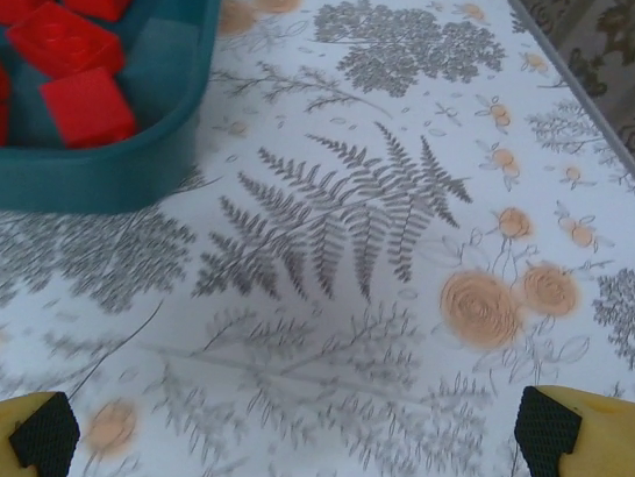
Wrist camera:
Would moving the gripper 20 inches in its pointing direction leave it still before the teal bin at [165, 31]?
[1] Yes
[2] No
[2]
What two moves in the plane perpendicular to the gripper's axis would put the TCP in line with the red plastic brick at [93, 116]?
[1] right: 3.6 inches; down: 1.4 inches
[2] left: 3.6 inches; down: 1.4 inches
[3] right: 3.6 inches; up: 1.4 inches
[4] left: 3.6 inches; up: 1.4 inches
[4]
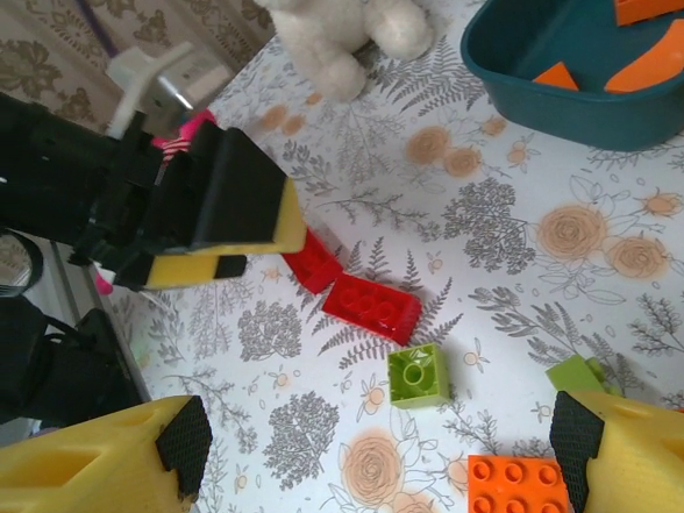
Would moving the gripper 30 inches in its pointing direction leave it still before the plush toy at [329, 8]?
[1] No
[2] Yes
[1]
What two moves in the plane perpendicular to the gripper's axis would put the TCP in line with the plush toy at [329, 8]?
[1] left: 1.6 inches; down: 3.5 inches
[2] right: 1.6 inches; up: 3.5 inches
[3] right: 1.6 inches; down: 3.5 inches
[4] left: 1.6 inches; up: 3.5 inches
[4]
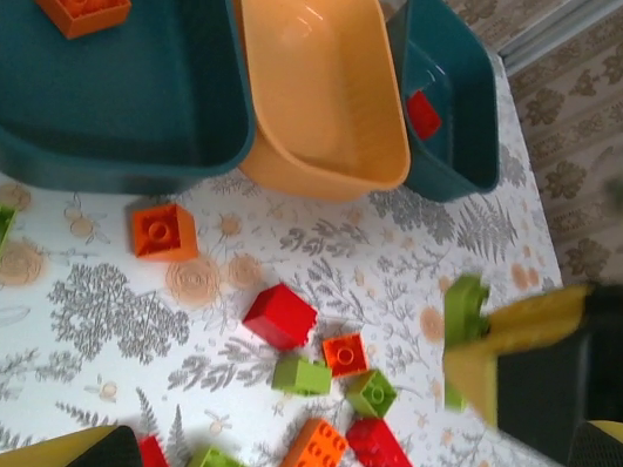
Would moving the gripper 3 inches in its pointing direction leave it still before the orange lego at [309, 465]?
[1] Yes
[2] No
[1]
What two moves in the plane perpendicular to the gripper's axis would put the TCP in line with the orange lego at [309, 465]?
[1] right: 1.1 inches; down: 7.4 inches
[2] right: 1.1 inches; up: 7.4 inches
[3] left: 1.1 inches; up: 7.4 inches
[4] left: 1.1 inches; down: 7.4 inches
[4]
